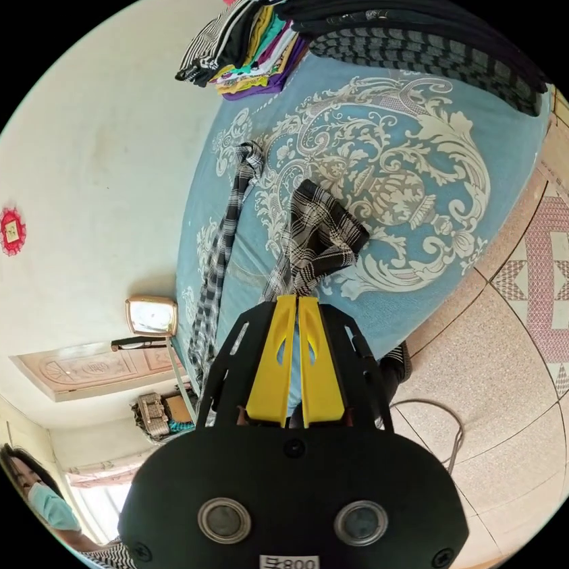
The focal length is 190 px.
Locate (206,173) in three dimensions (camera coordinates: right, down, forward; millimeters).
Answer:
(-274, -389, 573)

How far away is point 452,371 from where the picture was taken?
0.431m

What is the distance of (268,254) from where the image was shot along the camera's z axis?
33.2 cm

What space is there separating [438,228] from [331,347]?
154mm

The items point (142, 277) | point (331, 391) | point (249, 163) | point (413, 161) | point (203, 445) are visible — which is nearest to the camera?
point (203, 445)

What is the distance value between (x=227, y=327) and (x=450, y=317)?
67.9cm

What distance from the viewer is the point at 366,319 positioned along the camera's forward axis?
0.197 m

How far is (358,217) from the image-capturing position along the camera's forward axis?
0.652ft

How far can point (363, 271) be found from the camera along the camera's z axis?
196 millimetres

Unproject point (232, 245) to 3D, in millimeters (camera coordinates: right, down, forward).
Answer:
(-123, -93, 436)

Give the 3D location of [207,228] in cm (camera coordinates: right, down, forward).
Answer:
(-24.4, -18.0, 56.3)

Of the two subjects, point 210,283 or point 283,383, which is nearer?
point 283,383

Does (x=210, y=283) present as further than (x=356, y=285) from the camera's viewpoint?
Yes

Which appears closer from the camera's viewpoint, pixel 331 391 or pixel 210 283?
pixel 331 391

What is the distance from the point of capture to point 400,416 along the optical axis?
562 mm

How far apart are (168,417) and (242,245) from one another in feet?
7.284

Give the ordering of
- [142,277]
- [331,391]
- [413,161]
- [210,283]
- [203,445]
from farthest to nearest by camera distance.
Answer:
1. [142,277]
2. [210,283]
3. [413,161]
4. [331,391]
5. [203,445]

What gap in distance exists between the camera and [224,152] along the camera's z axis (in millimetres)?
473

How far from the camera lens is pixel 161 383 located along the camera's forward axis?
157.7 cm

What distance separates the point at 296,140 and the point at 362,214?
187 millimetres

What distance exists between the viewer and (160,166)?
58.2cm

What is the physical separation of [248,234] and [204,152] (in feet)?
1.701

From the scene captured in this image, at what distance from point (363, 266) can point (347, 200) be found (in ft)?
0.268
